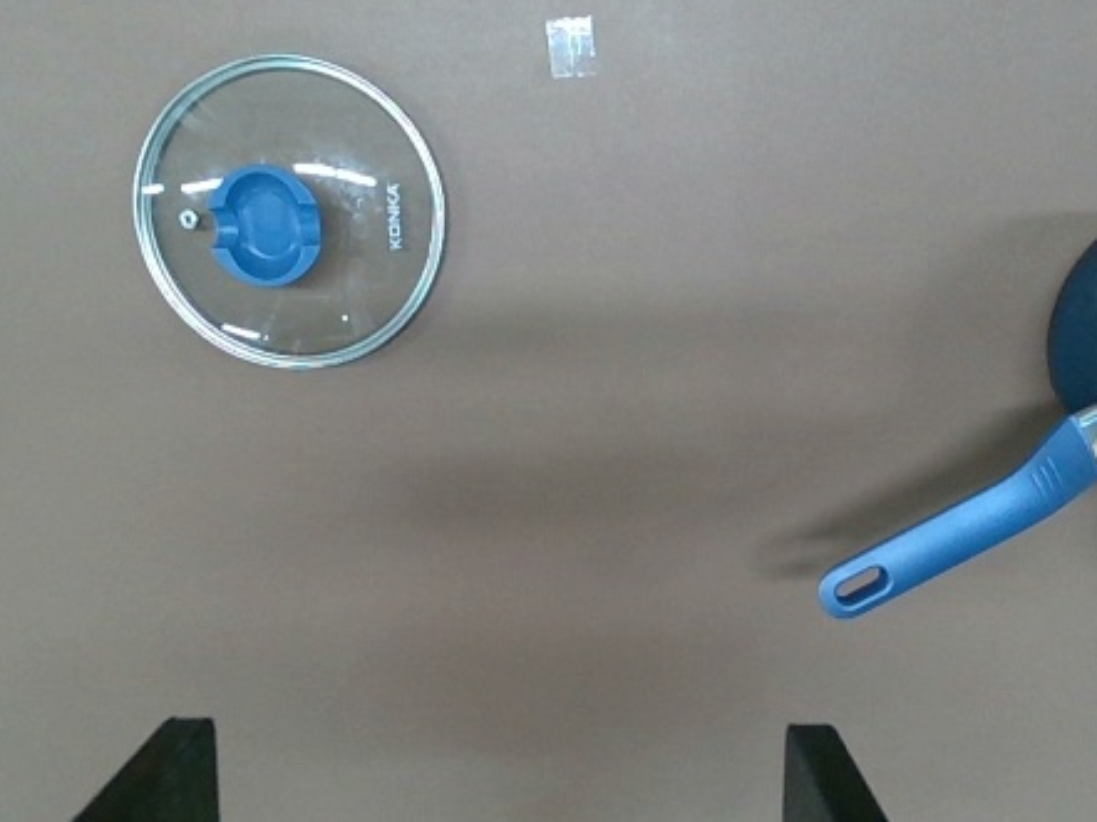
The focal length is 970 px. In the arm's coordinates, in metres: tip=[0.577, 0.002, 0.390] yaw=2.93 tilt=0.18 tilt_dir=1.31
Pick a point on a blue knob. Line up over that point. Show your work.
Blue knob: pixel (264, 207)
Where the gripper would land: (553, 299)
Gap right in the picture ≈ -0.146 m
Gap up in the picture ≈ 0.059 m
Picture right, in the arm's axes = (cos(yaw), sin(yaw)) = (cos(2.93), sin(2.93)) = (-0.978, 0.210)
Picture up, in the arm's axes = (-sin(yaw), cos(yaw)) = (-0.210, -0.978)
Move = gap right × picture right + gap up × picture up = -0.146 × (-0.978, 0.210) + 0.059 × (-0.210, -0.978) = (0.130, -0.088) m
New position = tip + move = (0.577, 0.002) + (0.130, -0.088) = (0.707, -0.086) m
Length of the move = √(0.130² + (-0.088)²) = 0.157 m
Lined up before moving (within 0.02 m)? 0.157 ≥ 0.02, so no
